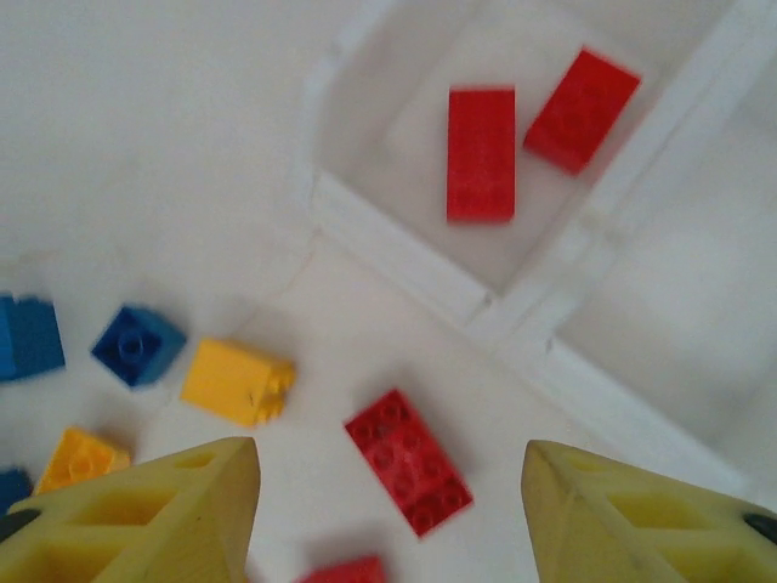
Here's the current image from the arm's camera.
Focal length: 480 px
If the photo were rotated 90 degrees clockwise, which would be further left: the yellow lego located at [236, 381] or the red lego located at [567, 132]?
the yellow lego
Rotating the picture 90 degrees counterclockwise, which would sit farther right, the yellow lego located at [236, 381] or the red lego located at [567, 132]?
the yellow lego
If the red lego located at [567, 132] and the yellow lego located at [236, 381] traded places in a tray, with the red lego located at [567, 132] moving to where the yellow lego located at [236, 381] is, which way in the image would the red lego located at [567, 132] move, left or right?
left
